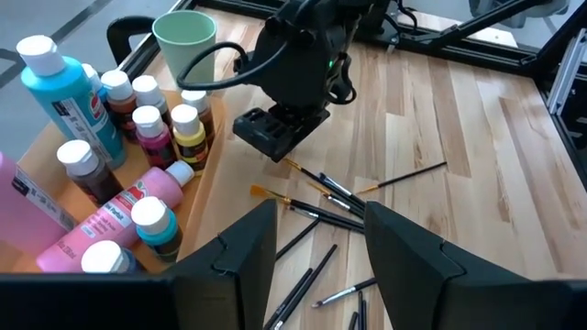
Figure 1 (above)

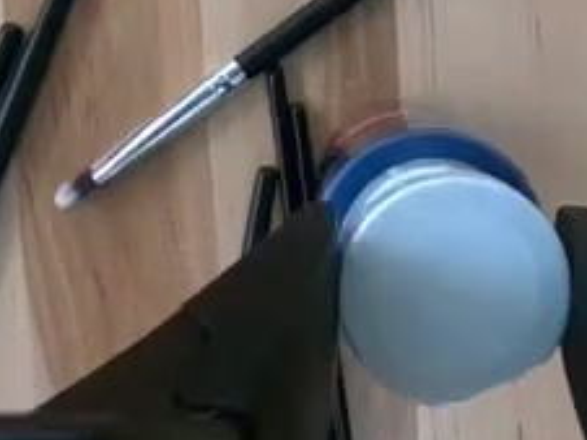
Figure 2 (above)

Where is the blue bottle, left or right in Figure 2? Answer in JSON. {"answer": "right"}
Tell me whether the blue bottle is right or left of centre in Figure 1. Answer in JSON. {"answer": "left"}
